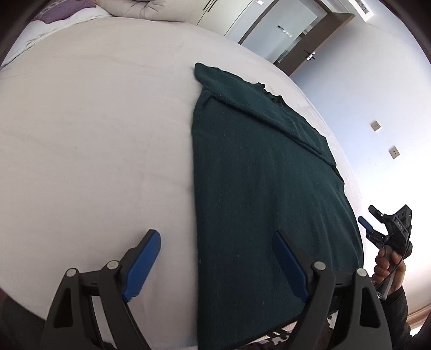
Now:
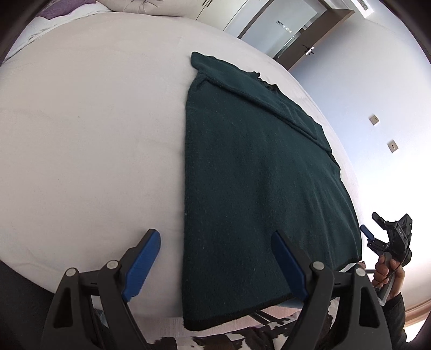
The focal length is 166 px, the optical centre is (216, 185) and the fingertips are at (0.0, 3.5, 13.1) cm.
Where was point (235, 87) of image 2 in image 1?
[241, 104]
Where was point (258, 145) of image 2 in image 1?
[267, 171]
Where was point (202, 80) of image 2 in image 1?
[208, 98]
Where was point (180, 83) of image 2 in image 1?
[185, 101]
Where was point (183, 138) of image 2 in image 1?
[190, 173]
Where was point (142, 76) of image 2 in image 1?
[144, 92]
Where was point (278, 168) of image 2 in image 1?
[287, 193]
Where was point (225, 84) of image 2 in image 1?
[231, 101]
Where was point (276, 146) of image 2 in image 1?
[284, 169]
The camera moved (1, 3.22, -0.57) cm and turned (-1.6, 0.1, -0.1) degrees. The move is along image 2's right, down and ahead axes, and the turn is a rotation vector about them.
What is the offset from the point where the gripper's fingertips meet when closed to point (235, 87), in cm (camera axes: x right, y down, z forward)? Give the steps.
Match in image 1: (241, 104)
Lens distortion: too large to triangulate
Depth by eye ≈ 27.5 cm
Right of the camera ≈ 3.6 cm
Down from the camera ≈ -18.7 cm
Offset = (right, down, depth) - fingertips = (3.6, -18.7, 27.5) - (0.0, 3.5, 13.1) = (3.6, -22.2, 14.4) cm
Would closing now pinch that exact spot? no
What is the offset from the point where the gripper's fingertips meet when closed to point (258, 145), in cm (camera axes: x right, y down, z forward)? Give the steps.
Match in image 1: (267, 171)
Lens distortion: too large to triangulate
Depth by eye ≈ 23.4 cm
Right of the camera ≈ 6.3 cm
Down from the camera ≈ -6.0 cm
Offset = (right, down, depth) - fingertips = (6.3, -6.0, 23.4) - (0.0, 3.5, 13.1) = (6.3, -9.5, 10.3) cm
Would closing now pinch that exact spot? no
